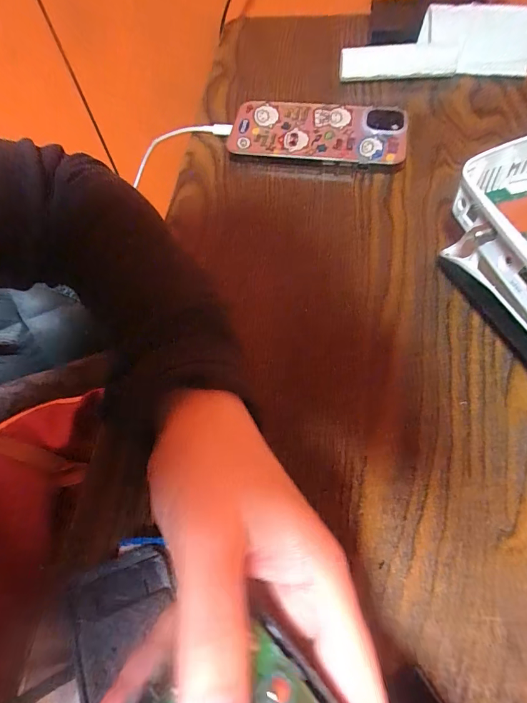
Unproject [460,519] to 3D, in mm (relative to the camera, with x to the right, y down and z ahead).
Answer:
(98, 83, 192)

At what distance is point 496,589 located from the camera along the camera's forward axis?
178 millimetres

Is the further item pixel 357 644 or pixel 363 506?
pixel 363 506

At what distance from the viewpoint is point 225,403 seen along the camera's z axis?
0.152m

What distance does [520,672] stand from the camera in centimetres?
16.4

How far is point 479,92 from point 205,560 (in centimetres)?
41.7

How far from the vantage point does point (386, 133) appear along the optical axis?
29.9 cm

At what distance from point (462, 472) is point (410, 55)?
33.3 cm

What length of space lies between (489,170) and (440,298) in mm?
78

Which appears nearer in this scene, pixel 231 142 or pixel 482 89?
pixel 231 142

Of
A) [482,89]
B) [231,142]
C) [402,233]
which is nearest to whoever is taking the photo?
[402,233]

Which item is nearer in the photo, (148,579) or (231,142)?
(148,579)

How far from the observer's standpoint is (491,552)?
0.185 m

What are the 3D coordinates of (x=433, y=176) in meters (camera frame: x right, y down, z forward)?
(0.128, -0.131, 0.290)

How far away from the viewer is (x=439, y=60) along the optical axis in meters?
0.328

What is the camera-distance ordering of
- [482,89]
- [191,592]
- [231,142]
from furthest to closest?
1. [482,89]
2. [231,142]
3. [191,592]

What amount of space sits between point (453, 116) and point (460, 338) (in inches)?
8.44

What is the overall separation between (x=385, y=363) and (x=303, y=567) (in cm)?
14.3

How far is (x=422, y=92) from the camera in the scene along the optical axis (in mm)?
339

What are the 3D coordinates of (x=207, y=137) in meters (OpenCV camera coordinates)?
(-0.047, -0.182, 0.329)

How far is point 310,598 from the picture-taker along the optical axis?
0.115 metres

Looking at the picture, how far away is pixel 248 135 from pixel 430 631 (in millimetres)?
333

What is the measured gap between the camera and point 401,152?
0.964ft
